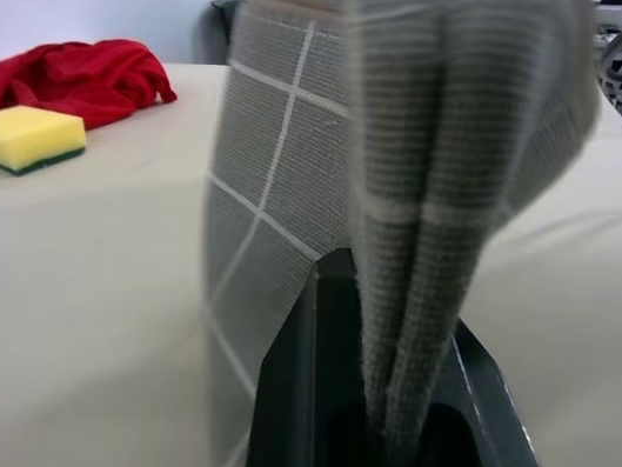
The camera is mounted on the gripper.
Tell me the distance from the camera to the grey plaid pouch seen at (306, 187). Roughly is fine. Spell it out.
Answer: eleven centimetres
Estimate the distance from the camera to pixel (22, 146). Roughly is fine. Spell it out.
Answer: thirty-seven centimetres
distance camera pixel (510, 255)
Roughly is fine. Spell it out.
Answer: twenty-five centimetres
